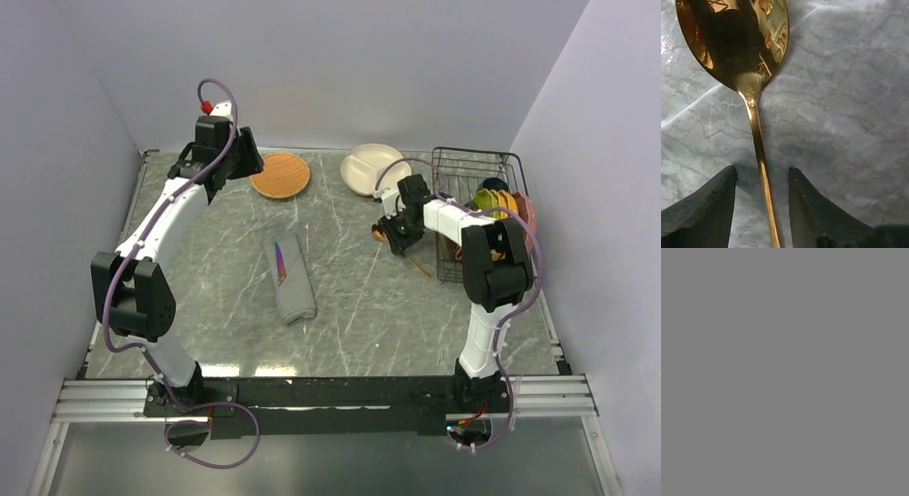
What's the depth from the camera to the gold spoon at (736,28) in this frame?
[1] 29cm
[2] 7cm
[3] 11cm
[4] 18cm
[3]
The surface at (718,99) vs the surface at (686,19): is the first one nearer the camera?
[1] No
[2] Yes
[1]
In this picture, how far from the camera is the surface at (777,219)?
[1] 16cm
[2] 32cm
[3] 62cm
[1]
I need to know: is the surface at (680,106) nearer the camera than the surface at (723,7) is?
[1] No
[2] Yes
[1]
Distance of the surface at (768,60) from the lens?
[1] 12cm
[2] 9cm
[1]
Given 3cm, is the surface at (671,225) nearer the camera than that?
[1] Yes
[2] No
[2]
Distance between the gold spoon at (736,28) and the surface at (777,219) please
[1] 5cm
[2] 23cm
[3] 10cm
[3]
